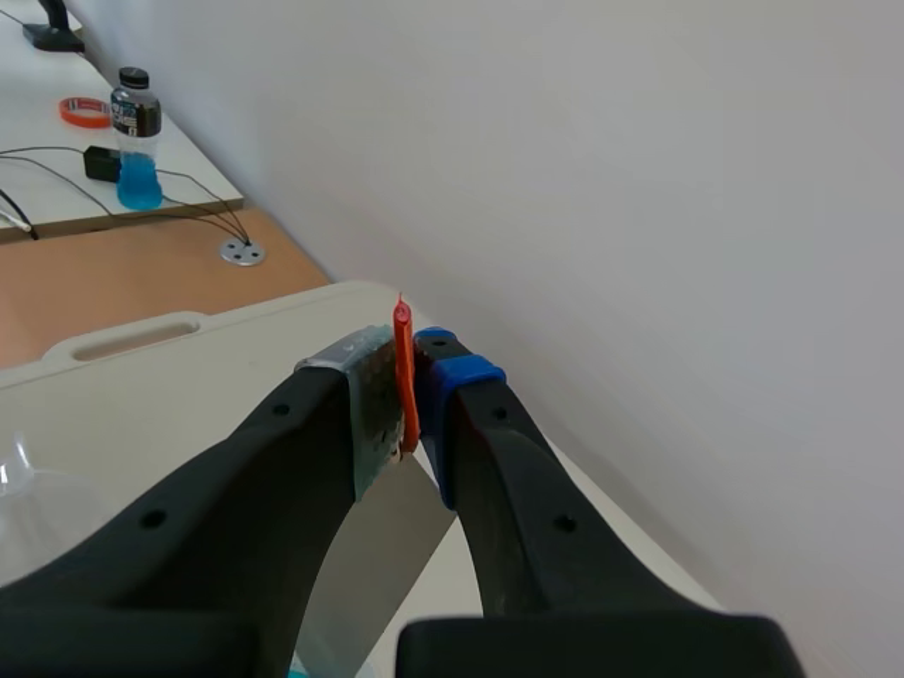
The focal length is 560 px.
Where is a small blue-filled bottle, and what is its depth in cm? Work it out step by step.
Pixel: (136, 112)
Edges: (137, 68), (137, 209)
Size in pixels = 209 - 68 = 141 px
Physical size ≈ 22.5 cm
Distance = focal length × physical size / size in pixels = 560 × 22.5 / 141 = 89.4 cm
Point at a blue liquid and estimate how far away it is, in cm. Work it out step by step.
Pixel: (139, 191)
Edges: (139, 154), (139, 209)
Size in pixels = 209 - 154 = 55 px
Physical size ≈ 9.0 cm
Distance = focal length × physical size / size in pixels = 560 × 9.0 / 55 = 91.6 cm
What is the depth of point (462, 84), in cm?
66.7
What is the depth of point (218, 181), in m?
1.05
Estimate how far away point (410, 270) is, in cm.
82.7
